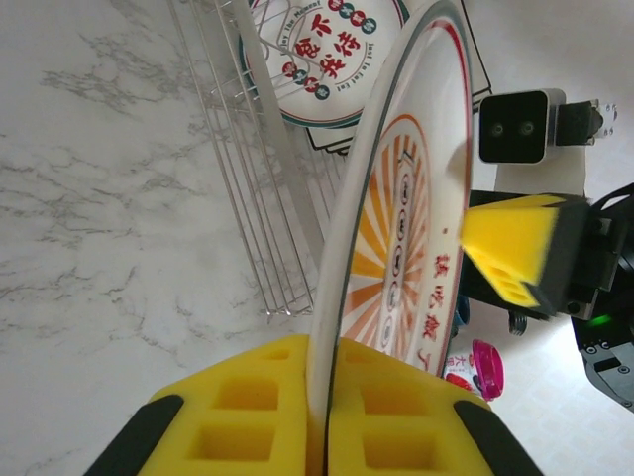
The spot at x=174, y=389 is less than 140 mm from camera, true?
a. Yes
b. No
a

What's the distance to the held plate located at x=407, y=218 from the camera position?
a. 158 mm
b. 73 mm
a

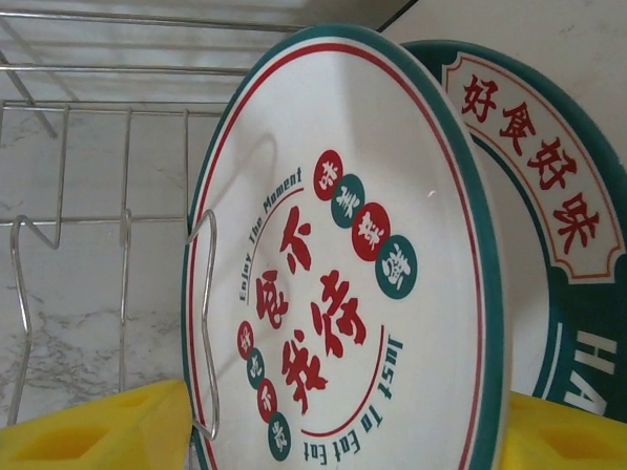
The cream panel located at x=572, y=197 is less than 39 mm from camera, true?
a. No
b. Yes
a

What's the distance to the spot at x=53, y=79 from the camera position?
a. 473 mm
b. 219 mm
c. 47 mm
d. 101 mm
b

